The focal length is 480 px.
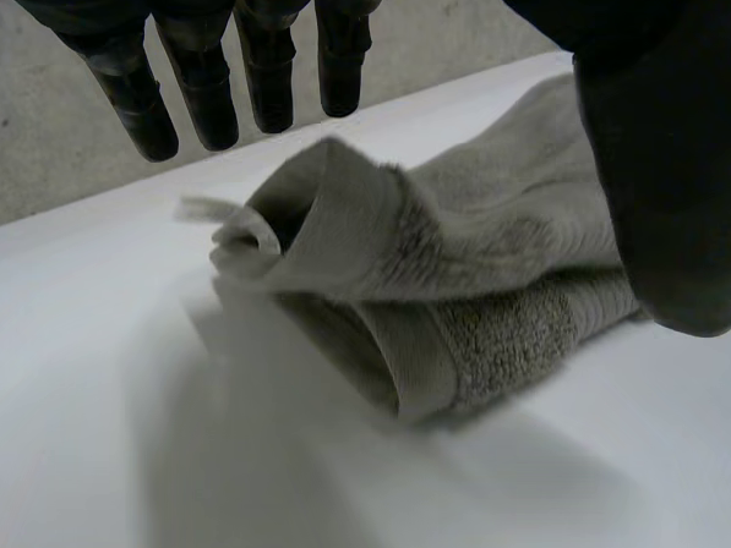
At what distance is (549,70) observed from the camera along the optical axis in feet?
2.547

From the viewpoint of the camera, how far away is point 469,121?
59.6 cm

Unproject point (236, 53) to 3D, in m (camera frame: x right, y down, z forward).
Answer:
(-0.164, -0.281, 0.612)

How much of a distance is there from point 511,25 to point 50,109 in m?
0.712

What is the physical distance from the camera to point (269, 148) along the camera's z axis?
0.620 metres

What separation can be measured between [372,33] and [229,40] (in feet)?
0.704

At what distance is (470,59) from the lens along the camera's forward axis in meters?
0.808

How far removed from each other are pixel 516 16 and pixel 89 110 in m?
0.689

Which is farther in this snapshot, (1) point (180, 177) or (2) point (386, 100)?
(2) point (386, 100)

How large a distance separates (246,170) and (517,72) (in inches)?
19.43

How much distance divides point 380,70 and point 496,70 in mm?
224

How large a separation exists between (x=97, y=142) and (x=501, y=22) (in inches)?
25.94

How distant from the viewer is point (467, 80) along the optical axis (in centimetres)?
79.2

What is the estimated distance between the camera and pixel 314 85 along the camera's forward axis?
680mm

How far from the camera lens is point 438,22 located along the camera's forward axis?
75.5cm

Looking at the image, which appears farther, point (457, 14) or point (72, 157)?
point (457, 14)

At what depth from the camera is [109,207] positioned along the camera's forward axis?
0.504 meters

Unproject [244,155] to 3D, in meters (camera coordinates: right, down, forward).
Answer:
(-0.154, -0.150, 0.611)

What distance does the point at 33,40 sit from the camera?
0.505m

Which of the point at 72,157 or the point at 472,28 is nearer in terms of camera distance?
the point at 72,157

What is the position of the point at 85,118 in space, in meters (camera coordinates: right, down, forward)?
(-0.323, -0.180, 0.550)
